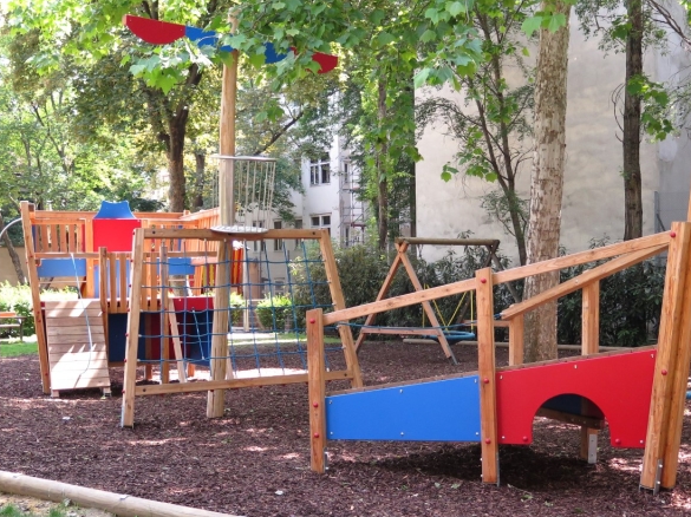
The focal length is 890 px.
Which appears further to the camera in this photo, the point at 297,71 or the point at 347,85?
the point at 347,85

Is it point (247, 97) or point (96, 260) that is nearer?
point (96, 260)

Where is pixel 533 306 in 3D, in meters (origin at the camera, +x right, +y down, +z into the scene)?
(1.19, 0.30, 5.58)

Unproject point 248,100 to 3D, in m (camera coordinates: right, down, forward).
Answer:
(-3.75, -6.11, 34.71)

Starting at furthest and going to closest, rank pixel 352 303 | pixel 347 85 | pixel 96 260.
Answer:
pixel 347 85, pixel 352 303, pixel 96 260

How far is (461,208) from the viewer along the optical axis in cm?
2389

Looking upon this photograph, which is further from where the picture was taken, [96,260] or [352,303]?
[352,303]

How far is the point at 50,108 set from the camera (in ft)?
125

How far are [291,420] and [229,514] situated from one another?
3.54 m

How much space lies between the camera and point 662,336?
5.03 meters

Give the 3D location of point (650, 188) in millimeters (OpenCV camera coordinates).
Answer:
(6928, -1598, 20073)

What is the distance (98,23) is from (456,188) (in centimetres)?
1504

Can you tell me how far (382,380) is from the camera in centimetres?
1103

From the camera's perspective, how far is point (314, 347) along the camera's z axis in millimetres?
5950

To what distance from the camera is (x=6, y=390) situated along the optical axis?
35.3ft

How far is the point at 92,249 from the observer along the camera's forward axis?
38.5 ft

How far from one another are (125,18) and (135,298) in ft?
7.96

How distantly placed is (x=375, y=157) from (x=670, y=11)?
10626mm

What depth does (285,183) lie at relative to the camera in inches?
1793

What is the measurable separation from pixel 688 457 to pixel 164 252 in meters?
5.48

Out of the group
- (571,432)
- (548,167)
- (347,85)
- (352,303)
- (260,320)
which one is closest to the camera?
(571,432)

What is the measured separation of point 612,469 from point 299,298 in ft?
48.3

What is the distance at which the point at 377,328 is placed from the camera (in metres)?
12.3
